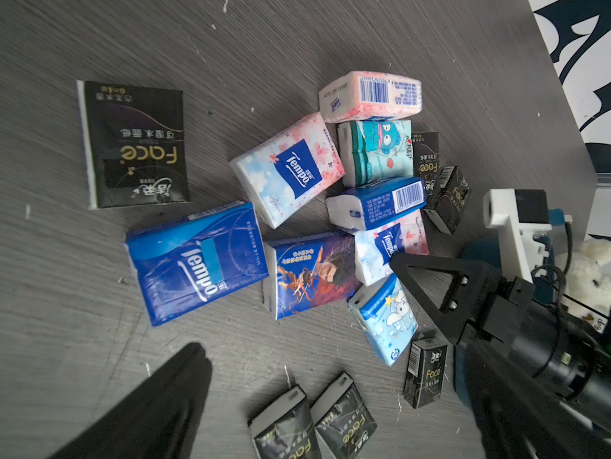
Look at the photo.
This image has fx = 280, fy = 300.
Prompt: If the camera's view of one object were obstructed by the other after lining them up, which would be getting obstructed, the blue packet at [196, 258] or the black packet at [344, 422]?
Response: the black packet

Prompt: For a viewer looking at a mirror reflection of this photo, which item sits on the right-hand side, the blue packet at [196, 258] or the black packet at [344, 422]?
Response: the blue packet

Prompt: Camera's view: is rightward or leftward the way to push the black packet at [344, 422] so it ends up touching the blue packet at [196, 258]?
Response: leftward

